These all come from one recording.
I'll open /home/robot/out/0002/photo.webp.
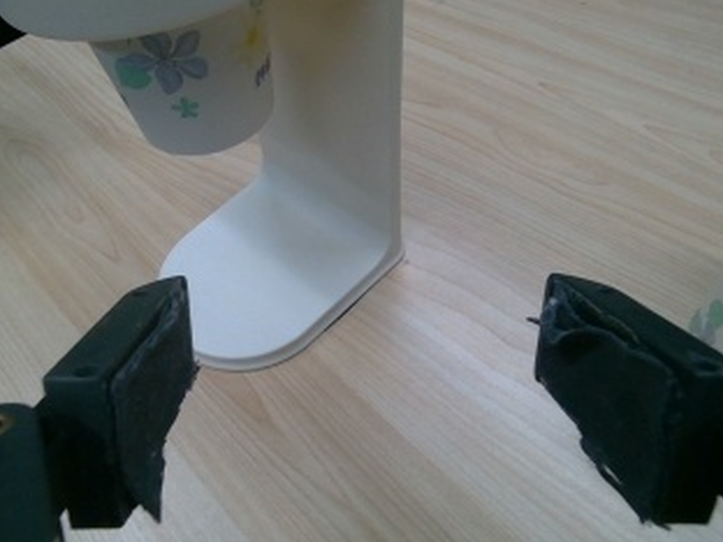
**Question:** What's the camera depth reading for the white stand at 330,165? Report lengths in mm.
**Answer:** 248 millimetres

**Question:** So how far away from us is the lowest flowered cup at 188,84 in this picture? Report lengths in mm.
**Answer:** 153 millimetres

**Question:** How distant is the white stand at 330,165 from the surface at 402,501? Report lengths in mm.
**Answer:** 156 millimetres

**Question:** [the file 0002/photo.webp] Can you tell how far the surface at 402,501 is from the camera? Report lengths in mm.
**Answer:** 212 millimetres

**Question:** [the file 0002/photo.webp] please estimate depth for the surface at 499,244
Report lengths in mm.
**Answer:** 286 millimetres

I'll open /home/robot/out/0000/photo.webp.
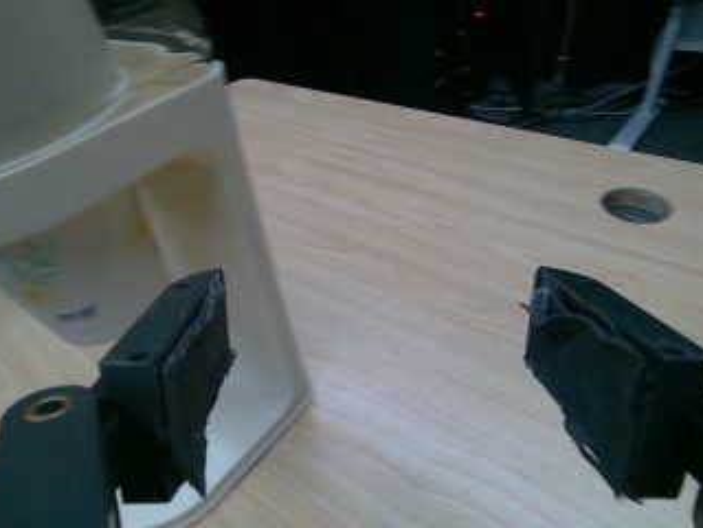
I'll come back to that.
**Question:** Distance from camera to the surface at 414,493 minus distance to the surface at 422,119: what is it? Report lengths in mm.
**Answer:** -301 millimetres

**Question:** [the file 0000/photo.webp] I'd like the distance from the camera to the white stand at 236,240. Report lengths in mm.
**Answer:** 195 millimetres

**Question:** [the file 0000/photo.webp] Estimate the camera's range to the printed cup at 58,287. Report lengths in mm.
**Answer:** 162 millimetres

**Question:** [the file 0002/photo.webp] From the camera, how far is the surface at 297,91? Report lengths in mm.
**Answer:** 226 millimetres

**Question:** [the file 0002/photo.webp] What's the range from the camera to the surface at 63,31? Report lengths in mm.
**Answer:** 114 millimetres

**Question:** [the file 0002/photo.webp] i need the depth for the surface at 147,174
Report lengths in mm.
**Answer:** 336 millimetres

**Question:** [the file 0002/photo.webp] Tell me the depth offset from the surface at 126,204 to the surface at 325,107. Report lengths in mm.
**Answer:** -100 millimetres

